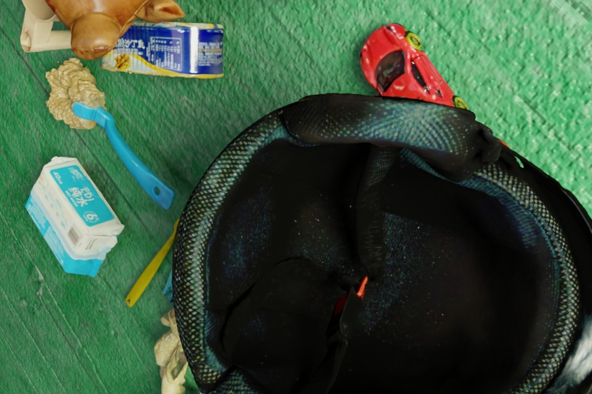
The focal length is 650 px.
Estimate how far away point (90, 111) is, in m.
0.721
